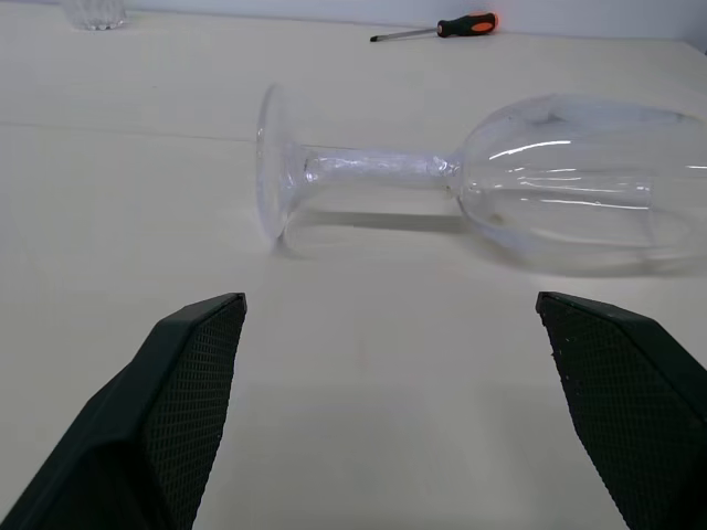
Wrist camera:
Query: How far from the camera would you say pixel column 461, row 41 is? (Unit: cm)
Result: Approx. 51.1 centimeters.
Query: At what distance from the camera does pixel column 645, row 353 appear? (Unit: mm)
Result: Approx. 68 millimeters.
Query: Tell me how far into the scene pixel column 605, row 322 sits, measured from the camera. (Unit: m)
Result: Approx. 0.077 meters.
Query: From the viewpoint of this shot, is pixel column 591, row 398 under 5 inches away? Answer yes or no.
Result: Yes.
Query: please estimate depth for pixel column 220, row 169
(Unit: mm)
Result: Approx. 266 millimeters.
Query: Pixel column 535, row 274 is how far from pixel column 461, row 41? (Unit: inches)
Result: Approx. 16.3 inches.
